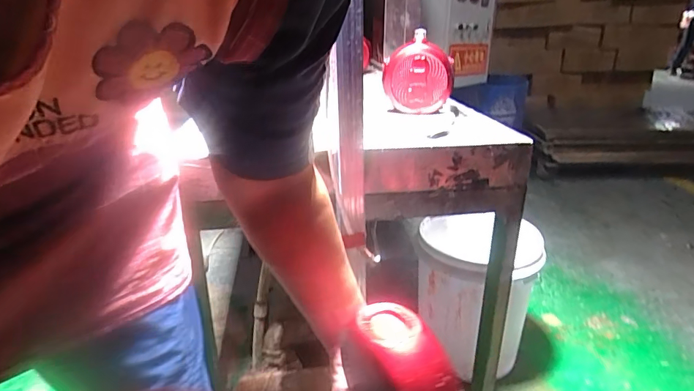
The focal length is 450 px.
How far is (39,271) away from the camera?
0.403 m

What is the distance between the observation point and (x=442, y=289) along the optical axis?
1.081m

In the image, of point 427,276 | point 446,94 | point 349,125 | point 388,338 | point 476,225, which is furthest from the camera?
point 476,225

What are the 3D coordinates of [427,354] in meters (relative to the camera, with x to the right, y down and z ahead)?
(0.065, 0.128, 0.366)

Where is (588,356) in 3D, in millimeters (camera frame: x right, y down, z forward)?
(638, 427, 1202)

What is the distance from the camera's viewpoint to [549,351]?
3.904ft

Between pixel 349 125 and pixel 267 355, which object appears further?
pixel 267 355

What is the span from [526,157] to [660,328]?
2.955 ft

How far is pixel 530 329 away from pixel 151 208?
1110 millimetres

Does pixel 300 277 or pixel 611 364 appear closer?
pixel 300 277

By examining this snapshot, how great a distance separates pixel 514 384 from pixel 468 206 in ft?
2.195

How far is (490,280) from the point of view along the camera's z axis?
0.778 metres

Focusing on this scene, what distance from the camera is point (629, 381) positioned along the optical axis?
1.120 metres

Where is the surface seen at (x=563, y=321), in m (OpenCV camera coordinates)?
(0.627, 0.364, 1.316)

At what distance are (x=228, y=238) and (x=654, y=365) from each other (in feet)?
4.821

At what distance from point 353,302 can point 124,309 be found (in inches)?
9.33

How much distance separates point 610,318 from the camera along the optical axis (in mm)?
1319

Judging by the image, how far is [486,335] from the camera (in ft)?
2.662

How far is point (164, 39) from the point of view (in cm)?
24.0

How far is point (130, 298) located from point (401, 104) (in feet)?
2.020

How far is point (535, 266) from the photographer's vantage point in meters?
1.062

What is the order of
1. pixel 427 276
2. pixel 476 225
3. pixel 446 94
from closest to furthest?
pixel 446 94
pixel 427 276
pixel 476 225

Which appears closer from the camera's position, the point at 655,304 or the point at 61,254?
the point at 61,254
